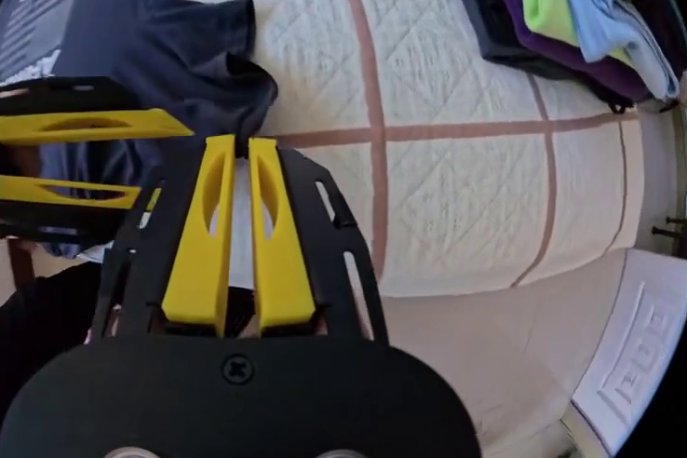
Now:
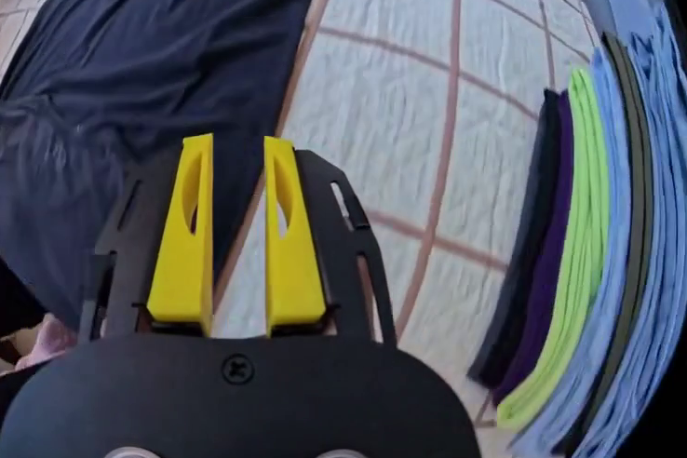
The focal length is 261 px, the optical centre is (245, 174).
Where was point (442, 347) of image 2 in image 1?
[435, 37]
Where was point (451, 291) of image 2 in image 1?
out of view
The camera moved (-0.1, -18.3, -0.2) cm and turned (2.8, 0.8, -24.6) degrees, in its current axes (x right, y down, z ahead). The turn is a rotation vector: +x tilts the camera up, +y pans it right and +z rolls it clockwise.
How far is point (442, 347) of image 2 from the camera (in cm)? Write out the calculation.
Match in image 1: (435, 37)
Lens distortion: too large to triangulate
Depth by eye ≈ 16.2 cm
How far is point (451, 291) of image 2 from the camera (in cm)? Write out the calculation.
Match in image 1: out of view, so can't triangulate
Depth by eye ≈ 17.2 cm
